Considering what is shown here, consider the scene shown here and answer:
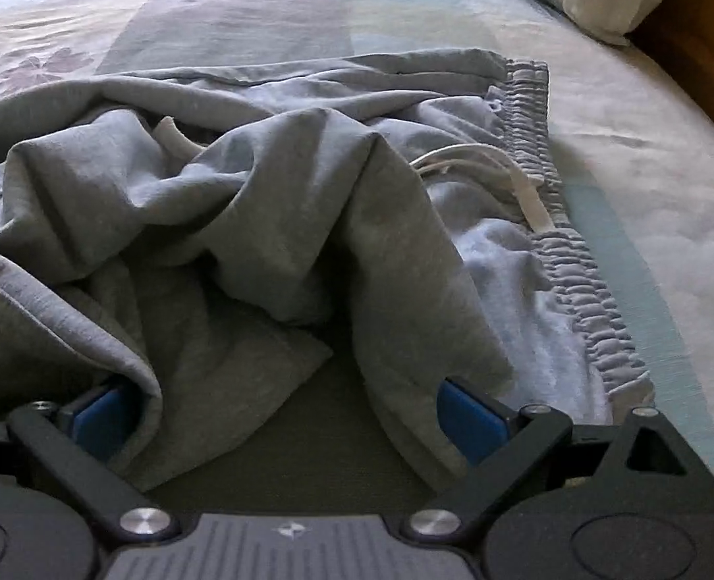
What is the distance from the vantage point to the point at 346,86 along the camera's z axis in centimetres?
33.1

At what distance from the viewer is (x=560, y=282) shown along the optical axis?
21.6cm

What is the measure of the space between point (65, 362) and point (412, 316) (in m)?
0.115

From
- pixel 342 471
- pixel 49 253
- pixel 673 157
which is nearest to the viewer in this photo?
pixel 49 253

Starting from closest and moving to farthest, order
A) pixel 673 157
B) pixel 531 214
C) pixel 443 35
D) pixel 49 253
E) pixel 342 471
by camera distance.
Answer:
pixel 49 253, pixel 342 471, pixel 531 214, pixel 673 157, pixel 443 35

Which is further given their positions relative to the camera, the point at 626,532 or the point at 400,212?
the point at 400,212

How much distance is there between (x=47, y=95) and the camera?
17.0cm

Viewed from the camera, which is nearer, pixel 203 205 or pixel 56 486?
pixel 56 486

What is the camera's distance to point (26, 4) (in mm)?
470

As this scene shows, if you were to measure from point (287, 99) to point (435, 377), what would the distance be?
0.216 meters

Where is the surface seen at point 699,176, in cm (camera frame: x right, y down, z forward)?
(32.6, -9.9, 36.8)

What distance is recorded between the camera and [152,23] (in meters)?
0.428

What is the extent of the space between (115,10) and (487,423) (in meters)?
0.581

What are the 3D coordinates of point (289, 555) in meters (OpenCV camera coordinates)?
(-0.007, 0.031, 0.051)

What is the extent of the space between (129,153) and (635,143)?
0.418 meters

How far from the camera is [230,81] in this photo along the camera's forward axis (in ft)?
1.043

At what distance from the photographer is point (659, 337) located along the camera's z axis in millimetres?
245

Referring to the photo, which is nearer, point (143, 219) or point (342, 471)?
point (143, 219)

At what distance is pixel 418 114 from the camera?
1.047 ft

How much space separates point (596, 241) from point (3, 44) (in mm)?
611

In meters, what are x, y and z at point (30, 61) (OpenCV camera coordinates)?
(-0.321, -0.229, 0.369)

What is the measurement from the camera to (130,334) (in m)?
0.142

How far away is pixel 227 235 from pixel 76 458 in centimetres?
10.5
